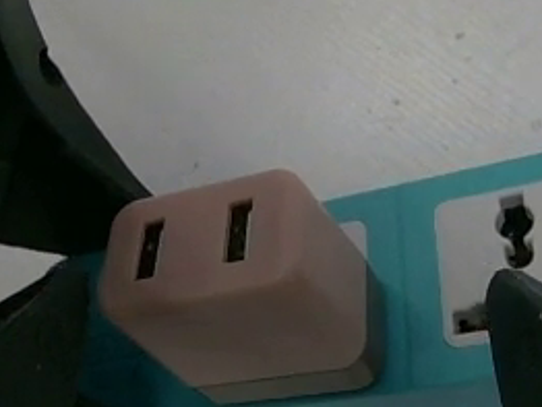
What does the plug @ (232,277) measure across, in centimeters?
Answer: 5.2cm
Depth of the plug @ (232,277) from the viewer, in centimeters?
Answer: 13.5cm
